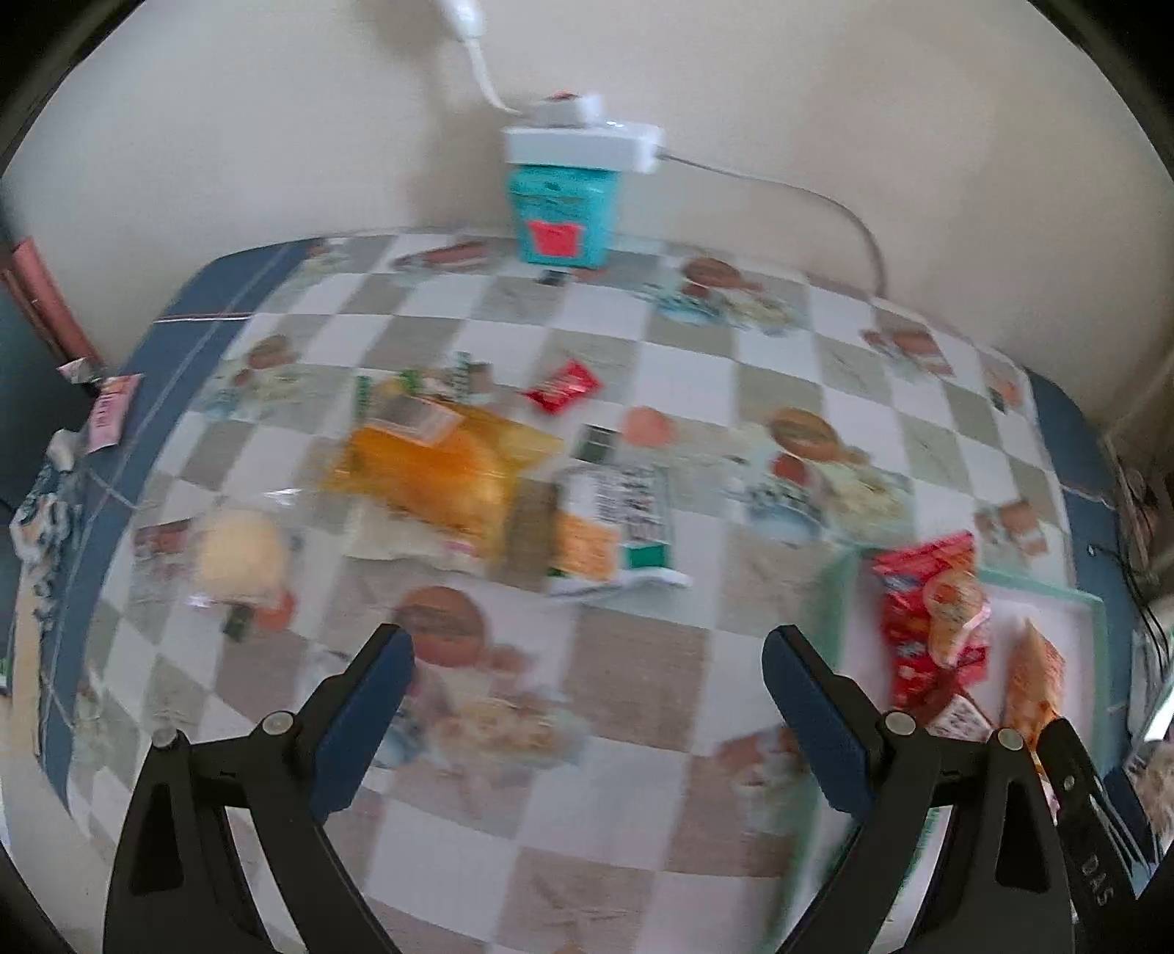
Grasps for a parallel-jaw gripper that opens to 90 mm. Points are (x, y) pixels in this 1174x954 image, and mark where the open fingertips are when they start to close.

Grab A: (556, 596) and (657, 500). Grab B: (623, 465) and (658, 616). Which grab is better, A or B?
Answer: B

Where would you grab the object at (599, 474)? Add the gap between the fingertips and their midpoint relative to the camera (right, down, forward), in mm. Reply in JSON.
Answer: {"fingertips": [[536, 554], [679, 537]], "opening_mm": 73, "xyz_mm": [12, 21, 224]}

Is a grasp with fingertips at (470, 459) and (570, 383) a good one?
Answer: No

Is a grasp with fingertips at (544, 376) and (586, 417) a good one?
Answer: Yes

